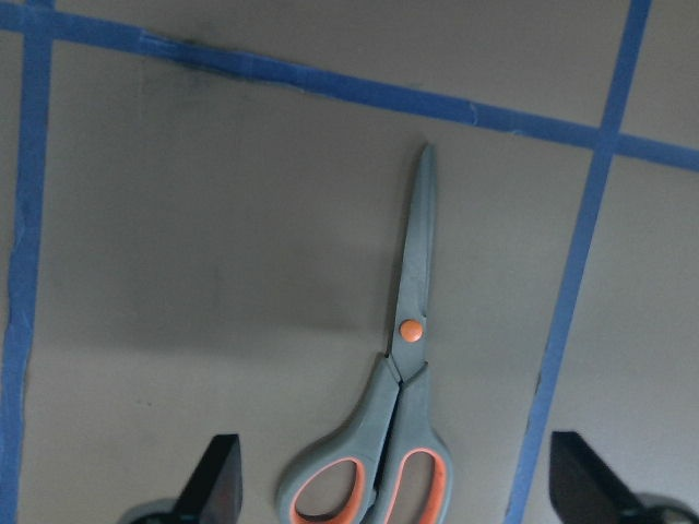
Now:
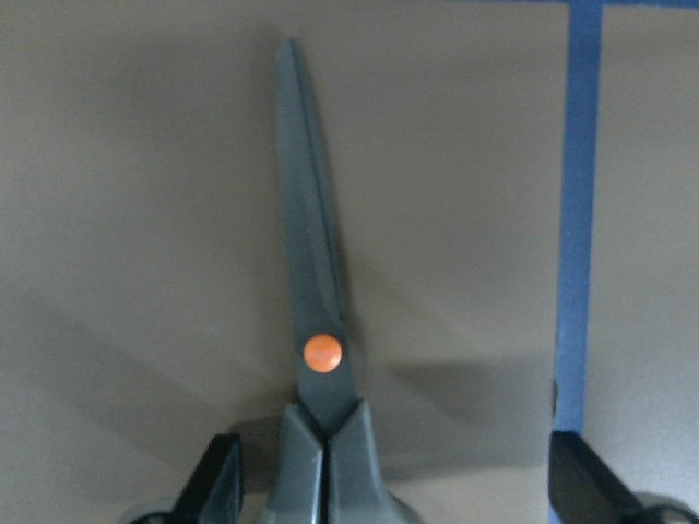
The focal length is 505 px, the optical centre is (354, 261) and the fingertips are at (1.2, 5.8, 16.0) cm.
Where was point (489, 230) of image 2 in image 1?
[521, 272]
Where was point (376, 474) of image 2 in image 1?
[427, 409]
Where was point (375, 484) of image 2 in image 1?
[425, 415]
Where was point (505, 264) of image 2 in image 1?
[526, 294]
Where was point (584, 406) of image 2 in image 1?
[555, 392]
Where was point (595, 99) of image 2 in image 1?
[598, 207]
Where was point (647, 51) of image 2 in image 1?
[634, 186]
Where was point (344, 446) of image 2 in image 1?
[412, 389]
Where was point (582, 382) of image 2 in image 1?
[557, 376]
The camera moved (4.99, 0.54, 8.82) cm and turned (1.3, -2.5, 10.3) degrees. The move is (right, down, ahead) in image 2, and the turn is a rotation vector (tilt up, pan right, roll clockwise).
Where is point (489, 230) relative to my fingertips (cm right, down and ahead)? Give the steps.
Same point in image 1: (521, 272)
Lens distortion: small
With the camera's turn undone = (521, 272) rotated by (-1.3, 2.5, -10.3) degrees = (546, 251)
Shift in x = 546 - 489 = 57 px
Pixels from centre = 546 - 354 = 192 px
Depth = (focal length × move right - pixels from centre × move ahead) / shift = (505 × 4.99 - 192 × 8.82) / 57 = (2519.95 - 1693.44) / 57 = 826.51 / 57 = 14.5 cm
Right of the camera = (x - centre x) × depth / focal length = (489 - 354) × 14.5 / 505 = 3.9 cm
Down from the camera = (y - centre y) × depth / focal length = (230 - 261) × 14.5 / 505 = -0.9 cm
From the fingertips = (right, down, depth) - fingertips = (3.9, -0.9, 14.5) - (1.2, 5.8, 16.0) = (2.7, -6.7, -1.5) cm
Is that point where the fingertips would close? no
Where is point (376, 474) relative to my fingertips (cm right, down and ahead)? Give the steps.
Same point in image 1: (427, 409)
Lens distortion: small
With the camera's turn undone = (427, 409) rotated by (-1.3, 2.5, -10.3) degrees = (477, 405)
Shift in x = 477 - 376 = 101 px
Pixels from centre = 477 - 354 = 123 px
Depth = (focal length × move right - pixels from centre × move ahead) / shift = (505 × 4.99 - 123 × 8.82) / 101 = (2519.95 - 1084.86) / 101 = 1435.09 / 101 = 14.2 cm
Right of the camera = (x - centre x) × depth / focal length = (376 - 354) × 14.2 / 505 = 0.6 cm
Down from the camera = (y - centre y) × depth / focal length = (474 - 261) × 14.2 / 505 = 6.0 cm
From the fingertips = (right, down, depth) - fingertips = (0.6, 6.0, 14.2) - (1.2, 5.8, 16.0) = (-0.6, 0.2, -1.8) cm
Is that point where the fingertips would close? yes
